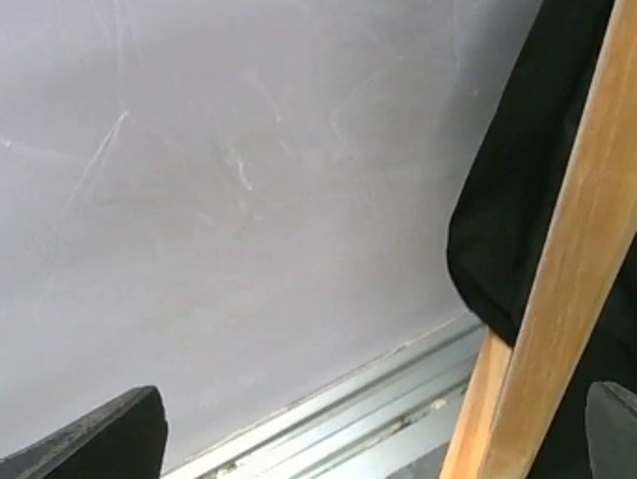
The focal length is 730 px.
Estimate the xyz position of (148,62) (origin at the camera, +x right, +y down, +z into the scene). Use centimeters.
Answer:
(-5.2, -5.4, 23.4)

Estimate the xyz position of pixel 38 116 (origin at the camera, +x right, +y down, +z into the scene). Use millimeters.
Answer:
(-84, -36, 230)

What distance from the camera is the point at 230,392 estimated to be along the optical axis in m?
0.398

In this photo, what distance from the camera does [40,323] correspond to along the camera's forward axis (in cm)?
29.2

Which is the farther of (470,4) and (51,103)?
(470,4)

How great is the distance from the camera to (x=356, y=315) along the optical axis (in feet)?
1.331

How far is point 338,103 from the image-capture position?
0.933 ft

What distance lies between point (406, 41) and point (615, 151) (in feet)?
0.529

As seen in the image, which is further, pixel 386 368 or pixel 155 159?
pixel 386 368

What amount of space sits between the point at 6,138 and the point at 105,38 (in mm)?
43

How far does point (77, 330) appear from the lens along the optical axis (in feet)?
1.005

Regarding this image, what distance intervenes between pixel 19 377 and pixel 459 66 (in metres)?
0.223

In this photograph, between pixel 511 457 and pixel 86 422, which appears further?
pixel 511 457

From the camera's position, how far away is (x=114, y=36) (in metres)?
0.223

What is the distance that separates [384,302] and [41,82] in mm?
236

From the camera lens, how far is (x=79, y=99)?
0.761 feet

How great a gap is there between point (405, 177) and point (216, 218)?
0.092 metres

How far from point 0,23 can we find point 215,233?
0.398 feet

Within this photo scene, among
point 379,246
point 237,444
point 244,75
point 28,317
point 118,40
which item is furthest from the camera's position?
point 237,444

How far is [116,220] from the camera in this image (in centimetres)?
27.4

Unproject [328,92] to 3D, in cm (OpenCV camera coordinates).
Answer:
(0.4, -5.4, 27.8)

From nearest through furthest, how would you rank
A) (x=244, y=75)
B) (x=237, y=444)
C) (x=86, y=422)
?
1. (x=86, y=422)
2. (x=244, y=75)
3. (x=237, y=444)

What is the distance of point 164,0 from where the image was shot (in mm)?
222
